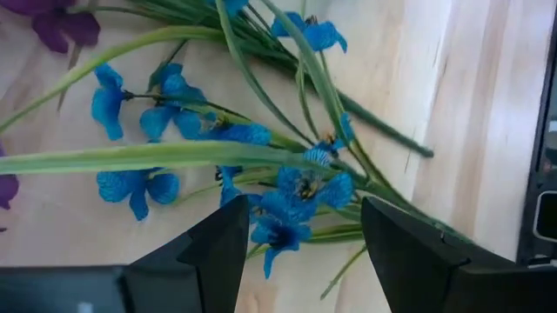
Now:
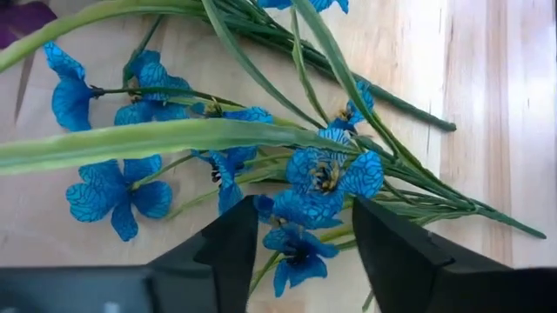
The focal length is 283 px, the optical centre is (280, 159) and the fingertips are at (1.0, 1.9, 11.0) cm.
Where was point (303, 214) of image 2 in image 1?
[283, 212]
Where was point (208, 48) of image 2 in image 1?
[223, 64]
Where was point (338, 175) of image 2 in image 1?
[317, 187]
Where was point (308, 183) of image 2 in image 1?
[292, 189]
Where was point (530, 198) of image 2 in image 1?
[493, 225]
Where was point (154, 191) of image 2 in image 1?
[165, 182]
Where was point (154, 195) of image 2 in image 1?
[165, 184]
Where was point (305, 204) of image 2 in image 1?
[287, 204]
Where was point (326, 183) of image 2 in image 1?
[306, 191]
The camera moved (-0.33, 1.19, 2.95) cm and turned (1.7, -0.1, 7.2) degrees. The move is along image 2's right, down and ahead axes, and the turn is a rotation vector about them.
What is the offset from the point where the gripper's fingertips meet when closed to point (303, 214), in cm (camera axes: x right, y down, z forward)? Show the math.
In image 1: (283, 212)
Lens distortion: small
With the camera's turn undone = (283, 212) rotated by (-1.7, 0.1, -7.2) degrees = (291, 220)
Parallax in x = 291 - 303 = -12 px
Pixels from centre = 291 - 280 = 11 px
Depth = (focal length * move right - pixels from centre * move ahead) / parallax = (283 * (-0.33) - 11 * 2.95) / (-12) = (-93.39 - 32.45) / (-12) = -125.84 / (-12) = 10.5 cm
Right of the camera = (x - centre x) * depth / focal length = (303 - 280) * 10.5 / 283 = 0.9 cm
Down from the camera = (y - centre y) * depth / focal length = (214 - 159) * 10.5 / 283 = 2.0 cm
Offset = (right, down, depth) - fingertips = (0.9, 2.0, 10.5) - (1.0, 1.9, 11.0) = (-0.1, 0.1, -0.5) cm
Between the fingers? yes
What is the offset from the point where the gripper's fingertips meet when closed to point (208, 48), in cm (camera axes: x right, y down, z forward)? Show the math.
In image 1: (223, 64)
Lens distortion: small
With the camera's turn undone = (223, 64) rotated by (-1.7, 0.1, -7.2) degrees = (213, 81)
Parallax in y = 81 - 48 = 33 px
Pixels from centre = 81 - 159 = -78 px
Depth = (focal length * move down - pixels from centre * move ahead) / parallax = (283 * 1.19 - (-78) * 2.95) / 33 = (336.77 - (-230.1)) / 33 = 566.87 / 33 = 17.2 cm
Right of the camera = (x - centre x) * depth / focal length = (208 - 280) * 17.2 / 283 = -4.4 cm
Down from the camera = (y - centre y) * depth / focal length = (48 - 159) * 17.2 / 283 = -6.7 cm
Offset = (right, down, depth) - fingertips = (-4.4, -6.7, 17.2) - (1.0, 1.9, 11.0) = (-5.4, -8.6, 6.2) cm
Between the fingers? no
